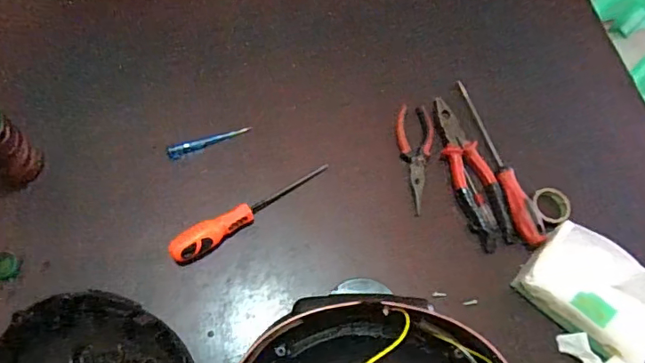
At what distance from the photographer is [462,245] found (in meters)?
0.635

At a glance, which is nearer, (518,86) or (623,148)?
(623,148)

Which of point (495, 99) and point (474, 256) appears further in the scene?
point (495, 99)

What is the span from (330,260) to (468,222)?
0.184 meters

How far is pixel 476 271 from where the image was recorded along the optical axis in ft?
2.037

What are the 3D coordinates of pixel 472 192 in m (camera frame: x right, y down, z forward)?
(0.192, 0.014, 0.647)

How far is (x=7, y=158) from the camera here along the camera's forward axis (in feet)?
1.825

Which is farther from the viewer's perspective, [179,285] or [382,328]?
[179,285]

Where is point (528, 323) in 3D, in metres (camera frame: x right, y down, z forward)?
(0.243, 0.167, 0.600)

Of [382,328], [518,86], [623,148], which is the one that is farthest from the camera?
[518,86]

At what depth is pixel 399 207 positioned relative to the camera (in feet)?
2.132

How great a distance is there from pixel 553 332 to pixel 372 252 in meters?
0.227

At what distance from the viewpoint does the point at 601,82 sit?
0.751 meters

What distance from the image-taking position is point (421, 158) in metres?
0.664

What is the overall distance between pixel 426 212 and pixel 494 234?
0.087m

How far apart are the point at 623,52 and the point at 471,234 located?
1.506 meters

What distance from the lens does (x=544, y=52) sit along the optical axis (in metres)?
0.788

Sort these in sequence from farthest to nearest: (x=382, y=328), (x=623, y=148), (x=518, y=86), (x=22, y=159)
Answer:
(x=518, y=86)
(x=623, y=148)
(x=22, y=159)
(x=382, y=328)

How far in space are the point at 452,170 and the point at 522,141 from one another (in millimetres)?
229

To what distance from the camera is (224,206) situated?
0.652 meters

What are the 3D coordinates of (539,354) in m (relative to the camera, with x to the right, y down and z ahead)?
(0.249, 0.199, 0.586)

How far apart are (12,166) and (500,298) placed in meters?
0.596

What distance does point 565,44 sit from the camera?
0.777 meters
